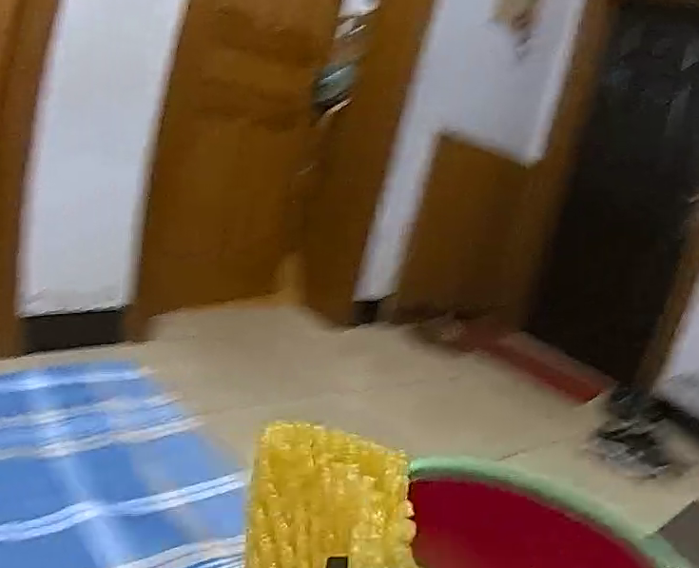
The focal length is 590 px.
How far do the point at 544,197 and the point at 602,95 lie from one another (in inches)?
25.14

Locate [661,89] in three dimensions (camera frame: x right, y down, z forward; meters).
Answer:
(1.452, -1.024, 2.450)

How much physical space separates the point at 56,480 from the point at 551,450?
171.3cm

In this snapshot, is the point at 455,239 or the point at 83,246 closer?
the point at 83,246

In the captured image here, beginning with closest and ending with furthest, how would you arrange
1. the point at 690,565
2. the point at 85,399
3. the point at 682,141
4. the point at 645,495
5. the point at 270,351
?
1. the point at 85,399
2. the point at 690,565
3. the point at 645,495
4. the point at 270,351
5. the point at 682,141

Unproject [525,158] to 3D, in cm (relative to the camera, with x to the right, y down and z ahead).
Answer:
(84.4, -64.8, 276.7)

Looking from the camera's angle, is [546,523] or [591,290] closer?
[546,523]

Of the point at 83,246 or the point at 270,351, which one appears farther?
the point at 270,351

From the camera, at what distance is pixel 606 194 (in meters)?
2.67

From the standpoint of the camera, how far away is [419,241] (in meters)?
2.52

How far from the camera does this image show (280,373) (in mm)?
1849

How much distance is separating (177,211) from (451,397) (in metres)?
1.18

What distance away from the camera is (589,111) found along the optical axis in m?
2.75

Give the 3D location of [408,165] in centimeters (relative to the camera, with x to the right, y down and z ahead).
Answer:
(23.1, -49.0, 235.1)

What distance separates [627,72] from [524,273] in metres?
1.20

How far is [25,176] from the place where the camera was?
4.711ft

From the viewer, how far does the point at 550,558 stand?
387mm

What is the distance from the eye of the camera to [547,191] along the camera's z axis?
9.223 feet

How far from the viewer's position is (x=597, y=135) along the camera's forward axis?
2722mm

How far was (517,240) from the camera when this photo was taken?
9.429 ft

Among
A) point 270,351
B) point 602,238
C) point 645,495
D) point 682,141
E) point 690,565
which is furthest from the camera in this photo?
point 602,238

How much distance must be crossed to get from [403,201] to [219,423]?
4.245 ft

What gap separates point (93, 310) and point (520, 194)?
2012 mm
